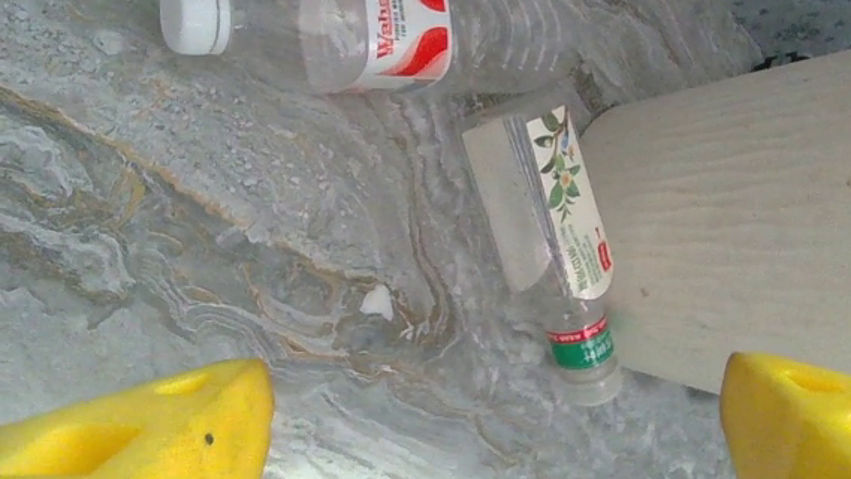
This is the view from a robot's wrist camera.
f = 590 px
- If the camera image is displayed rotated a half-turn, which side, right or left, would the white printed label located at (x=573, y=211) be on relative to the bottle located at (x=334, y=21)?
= left
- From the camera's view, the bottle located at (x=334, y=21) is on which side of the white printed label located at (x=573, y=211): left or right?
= left
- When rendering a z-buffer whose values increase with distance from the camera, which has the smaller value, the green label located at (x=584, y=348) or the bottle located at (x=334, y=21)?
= the bottle
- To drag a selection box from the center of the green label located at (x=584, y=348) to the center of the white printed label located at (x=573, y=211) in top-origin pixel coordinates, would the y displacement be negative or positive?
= negative
